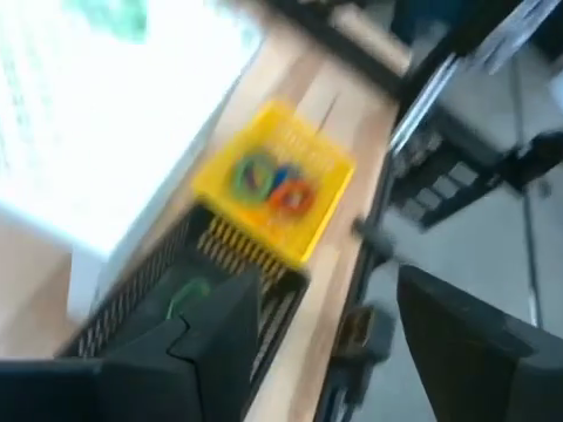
Prompt: ok so pixel [13, 103] and pixel [402, 178], which one is further away from the camera in this shot
Response: Pixel [402, 178].

Prompt: What's the z-distance of pixel [158, 195] from the camera?
Response: Around 20.6 centimetres.

Prompt: Give me the range from the camera to pixel [486, 383].
Response: Around 6.4 centimetres.

